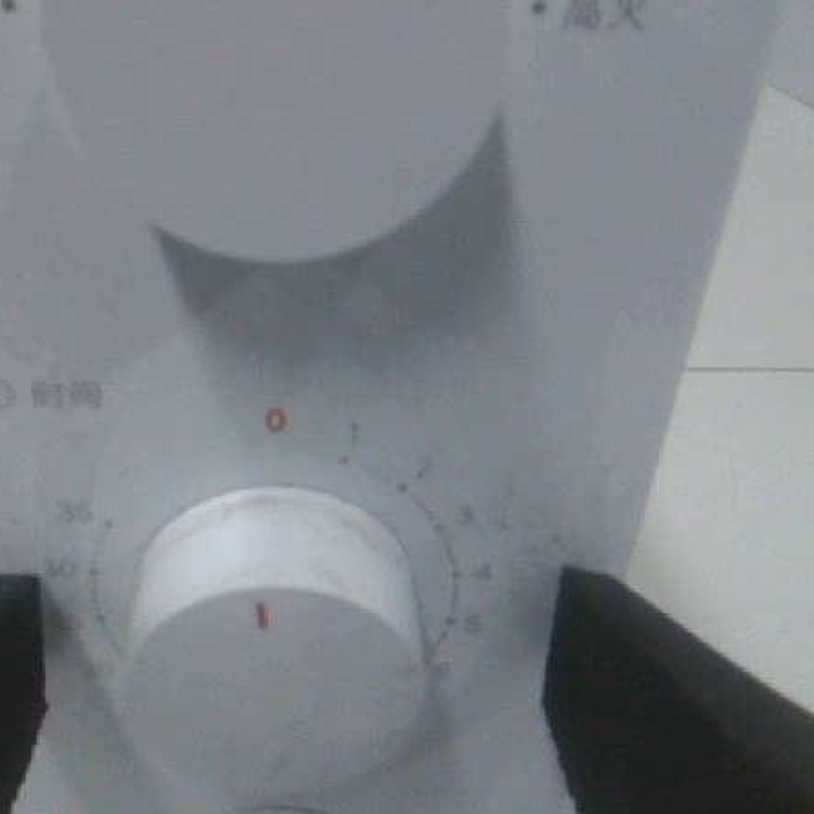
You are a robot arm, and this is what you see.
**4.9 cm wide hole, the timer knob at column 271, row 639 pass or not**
yes

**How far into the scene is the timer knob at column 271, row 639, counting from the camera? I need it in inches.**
The timer knob at column 271, row 639 lies at roughly 4.3 in from the camera.

